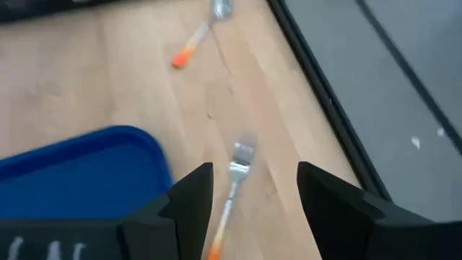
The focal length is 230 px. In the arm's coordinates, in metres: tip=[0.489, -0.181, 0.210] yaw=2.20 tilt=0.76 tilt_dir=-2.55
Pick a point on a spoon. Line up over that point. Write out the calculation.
Spoon: pixel (202, 32)
Going straight down, the gripper lands at: (235, 208)
Error right in the picture: about -0.054 m
Error up in the picture: about 0.276 m
Picture right, in the arm's axes = (cos(yaw), sin(yaw)) = (cos(2.20), sin(2.20)) = (-0.589, 0.808)
Picture up, in the arm's axes = (-sin(yaw), cos(yaw)) = (-0.808, -0.589)
Move = error right * picture right + error up * picture up = -0.054 * (-0.589, 0.808) + 0.276 * (-0.808, -0.589) = (-0.191, -0.206) m
Goal = tip + move = (0.489, -0.181) + (-0.191, -0.206) = (0.298, -0.387) m
Distance to move = sqrt((-0.191)^2 + (-0.206)^2) = 0.281 m
Already lined up (within 0.02 m)? 0.281 >= 0.02, so no
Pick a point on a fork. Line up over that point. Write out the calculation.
Fork: pixel (234, 180)
Going straight down, the gripper lands at: (235, 208)
Error right in the picture: about 0.000 m
Error up in the picture: about 0.036 m
Picture right, in the arm's axes = (cos(yaw), sin(yaw)) = (cos(2.20), sin(2.20)) = (-0.589, 0.808)
Picture up, in the arm's axes = (-sin(yaw), cos(yaw)) = (-0.808, -0.589)
Move = error right * picture right + error up * picture up = 0.000 * (-0.589, 0.808) + 0.036 * (-0.808, -0.589) = (-0.029, -0.021) m
Goal = tip + move = (0.489, -0.181) + (-0.029, -0.021) = (0.460, -0.202) m
Distance to move = sqrt((-0.029)^2 + (-0.021)^2) = 0.036 m
Already lined up (within 0.02 m)? 0.036 >= 0.02, so no
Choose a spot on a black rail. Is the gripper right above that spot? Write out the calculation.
Black rail: pixel (325, 101)
Going straight down, the gripper lands at: (235, 208)
Error right in the picture: about 0.133 m
Error up in the picture: about 0.147 m
Picture right, in the arm's axes = (cos(yaw), sin(yaw)) = (cos(2.20), sin(2.20)) = (-0.589, 0.808)
Picture up, in the arm's axes = (-sin(yaw), cos(yaw)) = (-0.808, -0.589)
Move = error right * picture right + error up * picture up = 0.133 * (-0.589, 0.808) + 0.147 * (-0.808, -0.589) = (-0.197, 0.021) m
Goal = tip + move = (0.489, -0.181) + (-0.197, 0.021) = (0.292, -0.160) m
Distance to move = sqrt((-0.197)^2 + 0.021^2) = 0.198 m
Lined up (within 0.02 m)? 0.198 >= 0.02, so no
